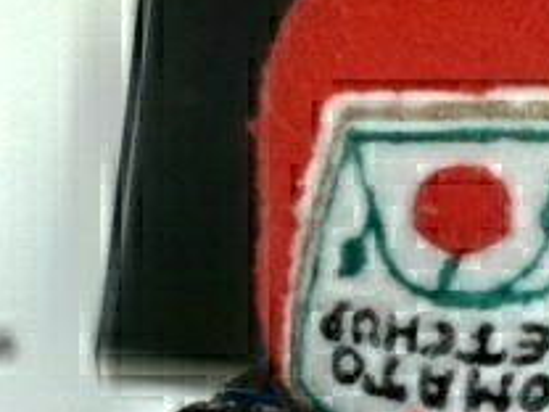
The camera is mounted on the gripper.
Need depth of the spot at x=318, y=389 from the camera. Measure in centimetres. 12.8 centimetres
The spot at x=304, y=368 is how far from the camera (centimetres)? 12.8 centimetres
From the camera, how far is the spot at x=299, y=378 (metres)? 0.129 metres
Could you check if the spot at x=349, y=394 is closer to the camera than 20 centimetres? Yes
